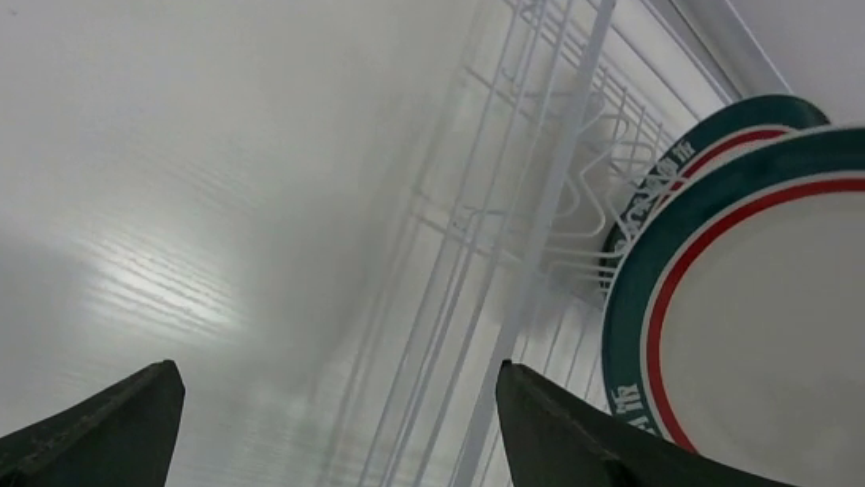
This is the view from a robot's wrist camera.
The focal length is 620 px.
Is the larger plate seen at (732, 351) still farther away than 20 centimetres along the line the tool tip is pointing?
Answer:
nope
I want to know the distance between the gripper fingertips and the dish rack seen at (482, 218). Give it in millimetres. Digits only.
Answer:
316
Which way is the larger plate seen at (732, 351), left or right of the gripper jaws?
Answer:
right
